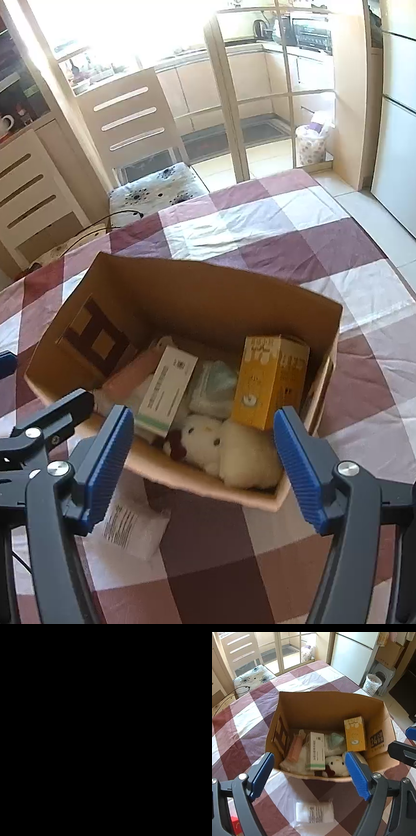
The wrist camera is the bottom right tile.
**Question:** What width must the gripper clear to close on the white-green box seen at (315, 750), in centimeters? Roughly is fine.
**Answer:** 4

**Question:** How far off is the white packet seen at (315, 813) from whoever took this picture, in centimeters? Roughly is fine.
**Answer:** 21

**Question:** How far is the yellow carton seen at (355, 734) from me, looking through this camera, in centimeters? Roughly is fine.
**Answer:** 25

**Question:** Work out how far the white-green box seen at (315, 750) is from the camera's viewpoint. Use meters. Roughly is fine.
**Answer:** 0.25

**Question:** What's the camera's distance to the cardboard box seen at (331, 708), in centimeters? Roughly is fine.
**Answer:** 25

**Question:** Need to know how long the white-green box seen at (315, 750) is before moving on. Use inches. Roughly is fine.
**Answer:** 3

